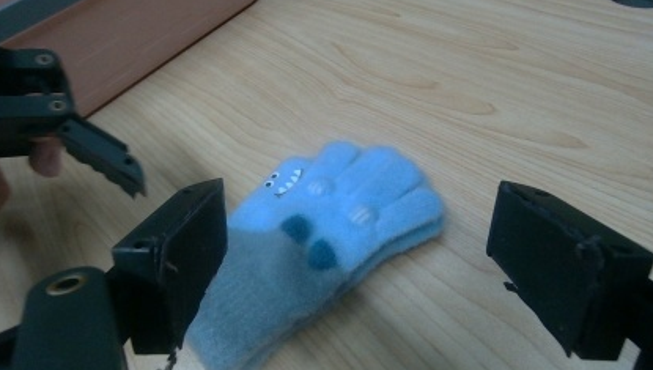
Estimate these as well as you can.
Question: Can you tell how far pixel column 266, row 147 is from the camera?
Answer: Pixel column 266, row 147 lies at roughly 225 millimeters from the camera.

Question: i need the depth for pixel column 337, row 101
Answer: Pixel column 337, row 101 has a depth from the camera of 239 millimeters.

Question: For this image, determine the depth of pixel column 606, row 336.
Answer: Measured from the camera, pixel column 606, row 336 is 68 millimeters away.

Question: please estimate depth for pixel column 139, row 214
Answer: Relative to the camera, pixel column 139, row 214 sits at a depth of 210 millimeters.

Question: I need to know: is pixel column 255, row 104 over 460 millimeters from the camera? True or false?
Answer: False.

Question: Pixel column 184, row 249 — depth?
Answer: From the look of it, pixel column 184, row 249 is 75 millimeters from the camera.

